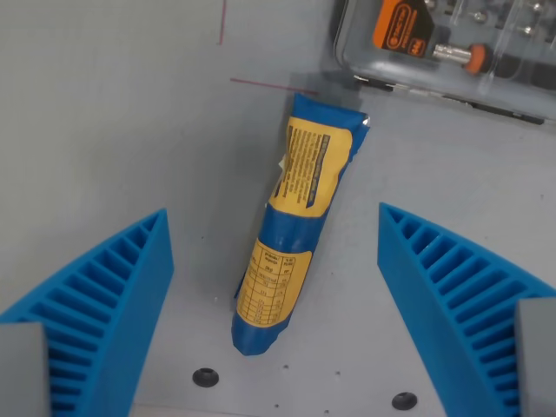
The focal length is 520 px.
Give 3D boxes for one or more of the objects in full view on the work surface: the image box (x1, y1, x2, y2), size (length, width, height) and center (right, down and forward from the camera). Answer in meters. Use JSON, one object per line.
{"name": "blue yellow tube package", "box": [232, 95, 368, 355], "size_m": [0.146, 0.036, 0.037], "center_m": [0.005, 0.011, 0.288]}

